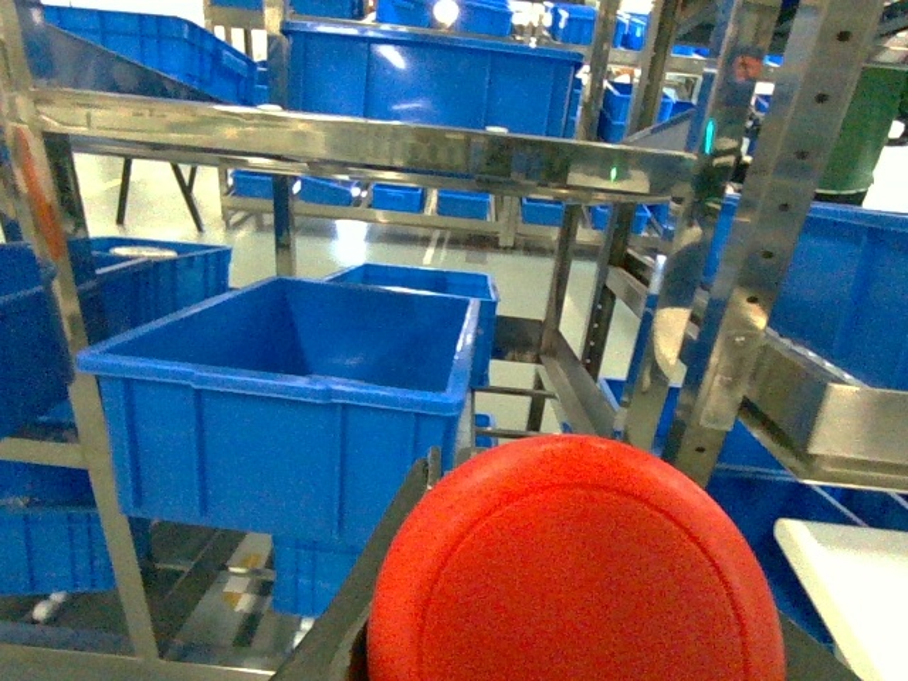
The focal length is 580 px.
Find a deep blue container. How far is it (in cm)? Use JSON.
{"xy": [284, 413], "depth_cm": 50.2}
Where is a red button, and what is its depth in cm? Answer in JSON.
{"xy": [575, 580], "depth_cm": 6.2}
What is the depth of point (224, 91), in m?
1.03
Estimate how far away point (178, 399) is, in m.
0.51
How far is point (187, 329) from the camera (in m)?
0.68
